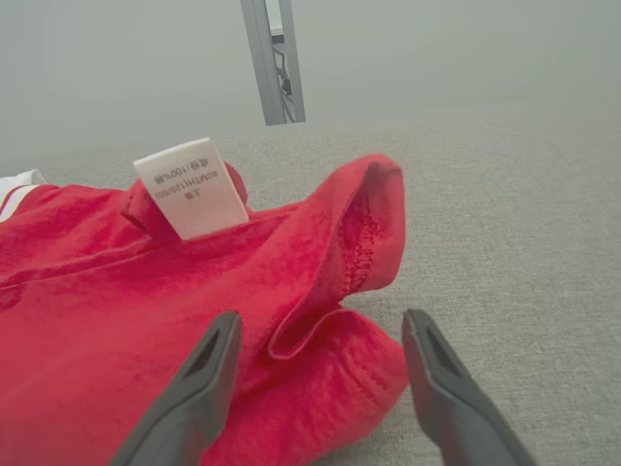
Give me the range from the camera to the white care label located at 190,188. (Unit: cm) Depth: 12.3 cm.
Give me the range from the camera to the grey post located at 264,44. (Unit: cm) Depth: 61.7 cm.
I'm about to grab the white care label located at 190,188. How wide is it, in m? Probably around 0.024 m.
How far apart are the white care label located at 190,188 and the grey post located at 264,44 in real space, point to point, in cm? Estimated: 60.7 cm.
